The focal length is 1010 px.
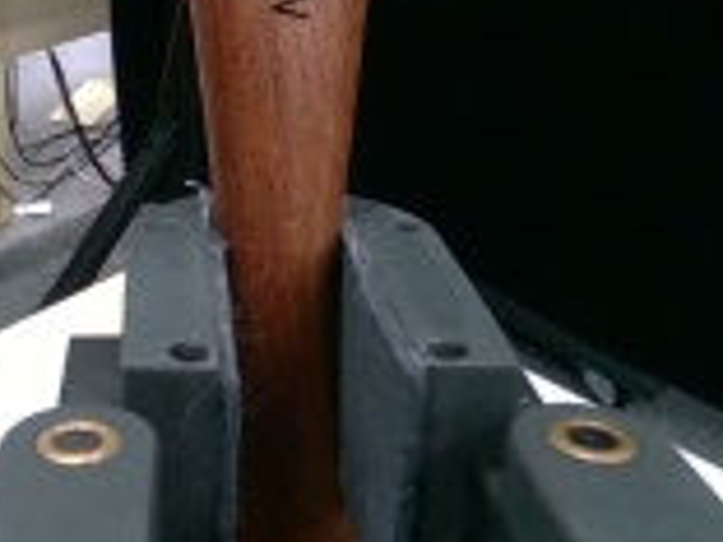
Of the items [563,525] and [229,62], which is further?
[229,62]

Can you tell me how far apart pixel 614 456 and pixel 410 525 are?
0.019 metres

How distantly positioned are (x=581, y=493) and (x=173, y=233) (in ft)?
0.160

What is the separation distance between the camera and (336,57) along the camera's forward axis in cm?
9.3

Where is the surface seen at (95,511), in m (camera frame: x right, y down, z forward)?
(-0.017, 0.015, 0.062)

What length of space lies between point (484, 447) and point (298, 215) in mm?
28

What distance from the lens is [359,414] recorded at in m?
0.093

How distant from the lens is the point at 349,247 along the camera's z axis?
9.7 centimetres

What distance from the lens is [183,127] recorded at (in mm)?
1521

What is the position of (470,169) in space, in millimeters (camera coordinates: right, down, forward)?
(122, -121, 1229)

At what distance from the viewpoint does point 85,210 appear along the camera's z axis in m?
1.865

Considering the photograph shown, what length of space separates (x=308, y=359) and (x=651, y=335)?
1.133 meters

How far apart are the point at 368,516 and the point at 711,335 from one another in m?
1.107

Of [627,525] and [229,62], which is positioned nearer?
[627,525]

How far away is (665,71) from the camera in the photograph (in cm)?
102.7

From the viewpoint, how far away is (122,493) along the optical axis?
2.50 inches

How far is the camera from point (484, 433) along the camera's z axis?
8.2 cm

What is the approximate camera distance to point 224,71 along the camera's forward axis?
0.092 meters

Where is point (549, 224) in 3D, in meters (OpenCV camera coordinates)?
(0.204, -0.054, 1.194)

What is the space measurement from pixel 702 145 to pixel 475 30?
0.857 ft
